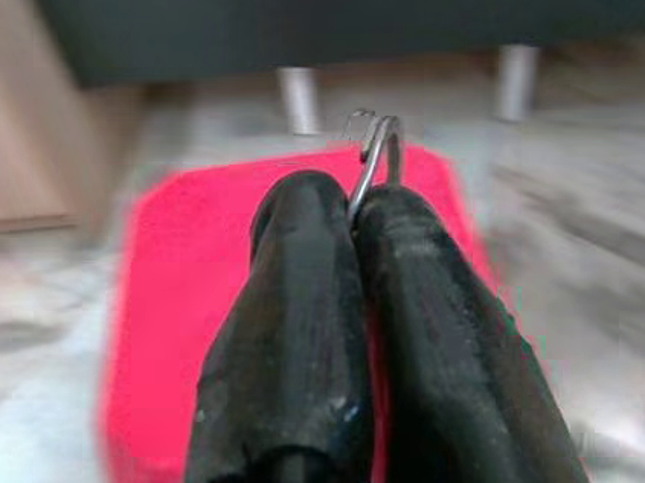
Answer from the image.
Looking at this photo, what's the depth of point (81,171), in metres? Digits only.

1.035

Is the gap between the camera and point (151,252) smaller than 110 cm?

Yes

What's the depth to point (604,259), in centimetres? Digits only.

94.1

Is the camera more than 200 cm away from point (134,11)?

No

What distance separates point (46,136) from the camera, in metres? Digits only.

0.941

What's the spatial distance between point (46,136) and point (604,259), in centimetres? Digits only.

88.0

